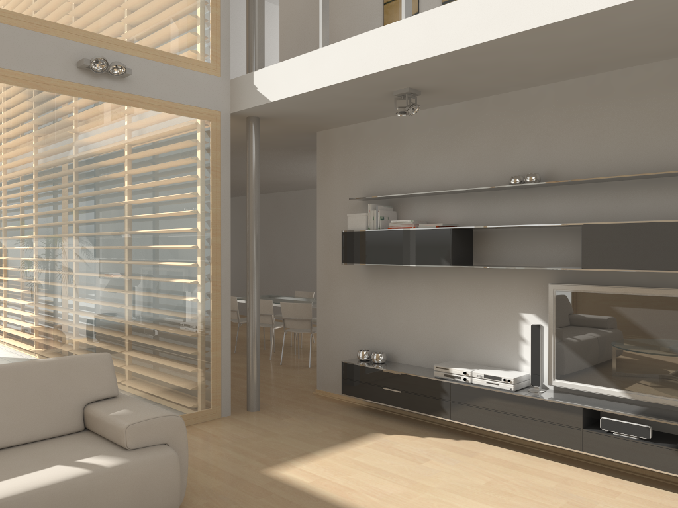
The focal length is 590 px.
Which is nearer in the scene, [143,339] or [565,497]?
[565,497]

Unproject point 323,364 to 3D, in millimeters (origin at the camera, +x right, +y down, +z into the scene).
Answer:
(-159, 1133, 5997)

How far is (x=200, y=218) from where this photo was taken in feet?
16.5

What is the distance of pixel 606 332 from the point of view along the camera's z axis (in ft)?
12.9

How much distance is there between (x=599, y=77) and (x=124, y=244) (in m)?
3.68

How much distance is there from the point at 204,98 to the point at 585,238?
10.7 feet

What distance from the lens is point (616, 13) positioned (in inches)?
119

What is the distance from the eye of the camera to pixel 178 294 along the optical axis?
4.88 m

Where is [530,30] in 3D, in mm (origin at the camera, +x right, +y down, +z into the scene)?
(1056, -1240, 3247)

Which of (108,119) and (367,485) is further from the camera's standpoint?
(108,119)

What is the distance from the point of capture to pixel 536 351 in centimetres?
423

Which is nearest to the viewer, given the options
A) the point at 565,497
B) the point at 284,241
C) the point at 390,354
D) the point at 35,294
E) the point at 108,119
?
the point at 565,497

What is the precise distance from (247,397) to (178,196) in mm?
1939

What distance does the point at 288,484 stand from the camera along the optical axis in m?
3.71

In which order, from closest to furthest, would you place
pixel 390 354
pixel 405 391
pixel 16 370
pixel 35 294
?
1. pixel 16 370
2. pixel 35 294
3. pixel 405 391
4. pixel 390 354

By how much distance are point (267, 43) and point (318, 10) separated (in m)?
3.45

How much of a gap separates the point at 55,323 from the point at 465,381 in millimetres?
3044

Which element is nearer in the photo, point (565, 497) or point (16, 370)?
point (16, 370)

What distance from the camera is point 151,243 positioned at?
4.70 meters

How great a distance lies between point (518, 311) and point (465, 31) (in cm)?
210

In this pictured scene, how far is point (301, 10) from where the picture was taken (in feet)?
20.4

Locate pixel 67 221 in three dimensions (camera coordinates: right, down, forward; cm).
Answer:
(-196, -23, 424)

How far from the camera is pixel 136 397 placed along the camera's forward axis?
4.62 meters
